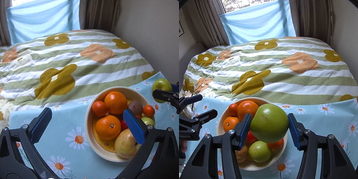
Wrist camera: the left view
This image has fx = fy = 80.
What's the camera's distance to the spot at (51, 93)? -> Approximately 0.426 metres
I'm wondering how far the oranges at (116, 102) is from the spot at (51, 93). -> Approximately 0.358 metres
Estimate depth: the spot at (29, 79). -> Approximately 0.469 metres
